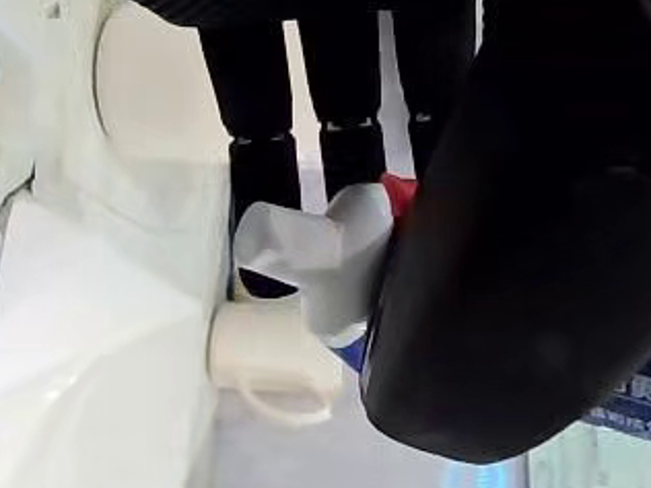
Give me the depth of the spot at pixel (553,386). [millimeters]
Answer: Roughly 62 millimeters
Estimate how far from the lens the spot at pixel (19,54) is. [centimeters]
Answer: Roughly 22.7 centimeters
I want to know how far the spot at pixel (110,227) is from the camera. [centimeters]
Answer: Roughly 32.9 centimeters
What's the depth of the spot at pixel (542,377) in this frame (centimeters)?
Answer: Roughly 6.2 centimeters
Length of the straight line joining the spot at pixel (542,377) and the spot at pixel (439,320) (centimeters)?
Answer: Roughly 1.2 centimeters
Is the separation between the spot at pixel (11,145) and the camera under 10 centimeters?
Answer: Nope
